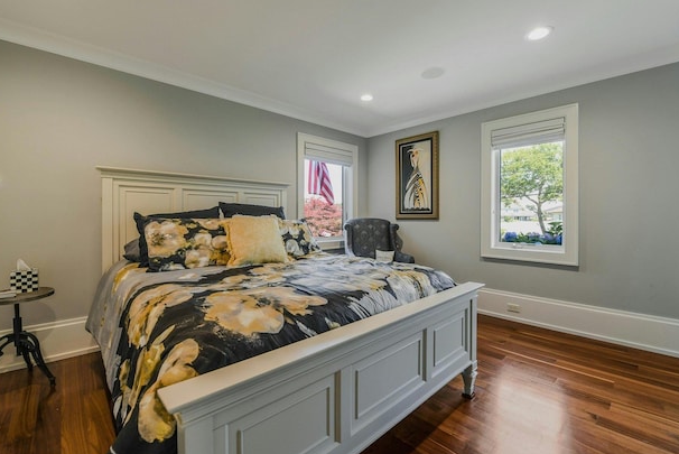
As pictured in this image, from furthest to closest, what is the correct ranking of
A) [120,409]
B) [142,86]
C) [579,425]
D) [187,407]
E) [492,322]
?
[492,322] → [142,86] → [579,425] → [120,409] → [187,407]

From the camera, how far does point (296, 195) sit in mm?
3757

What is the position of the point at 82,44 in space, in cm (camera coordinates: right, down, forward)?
(-194, -138, 233)

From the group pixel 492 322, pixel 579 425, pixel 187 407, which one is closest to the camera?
pixel 187 407

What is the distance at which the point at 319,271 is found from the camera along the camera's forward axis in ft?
6.38

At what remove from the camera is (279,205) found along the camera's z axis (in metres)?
3.53

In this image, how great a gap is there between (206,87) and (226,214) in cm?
129

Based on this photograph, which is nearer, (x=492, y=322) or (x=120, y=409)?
(x=120, y=409)

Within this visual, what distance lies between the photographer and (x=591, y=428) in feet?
5.12

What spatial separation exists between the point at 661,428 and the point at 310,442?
6.12 ft

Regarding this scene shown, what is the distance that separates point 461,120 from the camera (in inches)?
142

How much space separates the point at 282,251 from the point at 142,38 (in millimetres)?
1873

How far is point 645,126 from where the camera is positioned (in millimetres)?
2496

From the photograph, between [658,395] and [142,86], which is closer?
[658,395]

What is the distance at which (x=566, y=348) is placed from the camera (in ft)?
8.34

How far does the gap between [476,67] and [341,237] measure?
2605 mm

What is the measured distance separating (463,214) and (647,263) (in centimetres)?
162

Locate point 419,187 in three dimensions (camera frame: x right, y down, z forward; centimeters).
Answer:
(106, -52, 401)

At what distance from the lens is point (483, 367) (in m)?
2.24

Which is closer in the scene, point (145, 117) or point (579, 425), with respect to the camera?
point (579, 425)

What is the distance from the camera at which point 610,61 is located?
99.3 inches

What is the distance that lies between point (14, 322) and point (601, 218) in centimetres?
463

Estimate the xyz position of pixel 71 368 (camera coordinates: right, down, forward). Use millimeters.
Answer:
(-1951, 1028, 2214)
